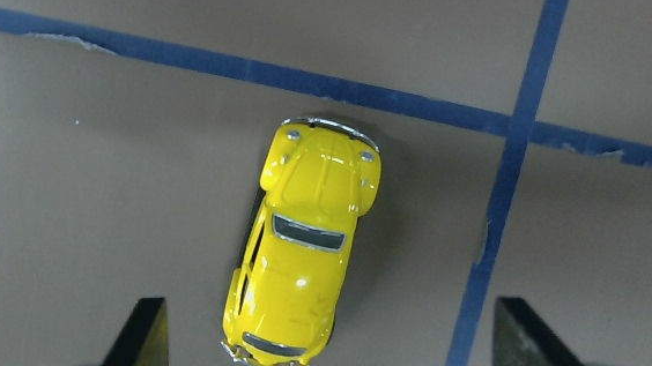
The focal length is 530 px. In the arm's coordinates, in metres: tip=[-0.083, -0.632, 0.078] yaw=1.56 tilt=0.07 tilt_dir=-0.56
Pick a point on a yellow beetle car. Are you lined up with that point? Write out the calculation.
Yellow beetle car: at (319, 180)
Spot straight below the gripper: (321, 247)
Offset right in the image ≈ -0.001 m
Offset up in the image ≈ 0.025 m
Image right, in the arm's axes = (cos(yaw), sin(yaw)) = (cos(1.56), sin(1.56)) = (0.011, 1.000)
Image up, in the arm's axes = (-sin(yaw), cos(yaw)) = (-1.000, 0.011)
Move = offset right × image right + offset up × image up = -0.001 × (0.011, 1.000) + 0.025 × (-1.000, 0.011) = (-0.025, -0.001) m
New position = tip + move = (-0.083, -0.632) + (-0.025, -0.001) = (-0.108, -0.633) m
Distance to move = √((-0.025)² + (-0.001)²) = 0.025 m
Lined up (within 0.02 m)? 0.025 ≥ 0.02, so no
